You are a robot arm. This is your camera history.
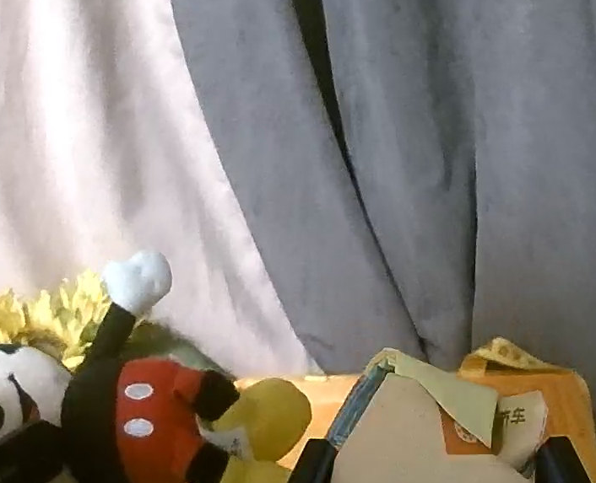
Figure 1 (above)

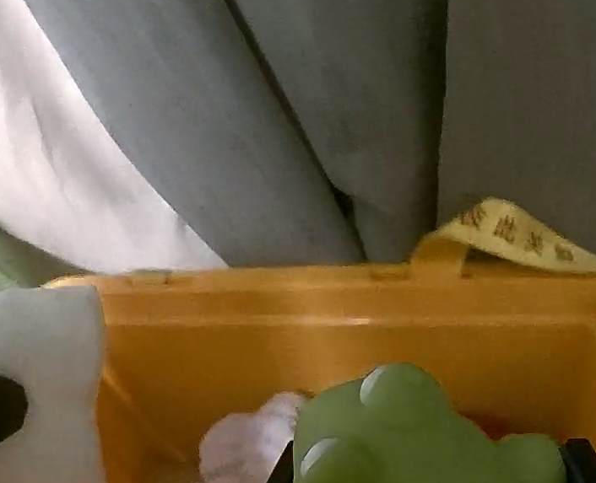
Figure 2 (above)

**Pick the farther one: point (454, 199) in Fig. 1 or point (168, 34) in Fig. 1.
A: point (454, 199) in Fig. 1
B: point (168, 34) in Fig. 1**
B

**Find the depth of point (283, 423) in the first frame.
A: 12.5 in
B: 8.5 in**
B

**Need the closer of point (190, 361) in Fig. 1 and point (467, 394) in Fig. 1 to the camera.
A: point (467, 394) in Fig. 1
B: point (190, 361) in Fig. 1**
A

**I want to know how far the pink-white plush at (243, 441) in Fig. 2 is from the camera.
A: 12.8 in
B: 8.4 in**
B

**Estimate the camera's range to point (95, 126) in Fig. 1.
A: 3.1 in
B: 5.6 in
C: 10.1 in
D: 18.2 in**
D

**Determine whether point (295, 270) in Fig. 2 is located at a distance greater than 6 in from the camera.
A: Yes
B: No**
A

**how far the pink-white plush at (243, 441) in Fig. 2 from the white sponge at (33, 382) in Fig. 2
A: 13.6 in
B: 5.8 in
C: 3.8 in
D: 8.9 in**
C

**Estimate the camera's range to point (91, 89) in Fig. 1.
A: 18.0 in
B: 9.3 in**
A

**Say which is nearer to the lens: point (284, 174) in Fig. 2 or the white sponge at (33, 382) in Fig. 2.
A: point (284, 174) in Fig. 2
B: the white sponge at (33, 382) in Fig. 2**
B

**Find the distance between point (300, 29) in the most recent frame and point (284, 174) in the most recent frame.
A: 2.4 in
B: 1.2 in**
A

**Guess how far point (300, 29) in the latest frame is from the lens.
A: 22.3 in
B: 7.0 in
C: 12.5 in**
B

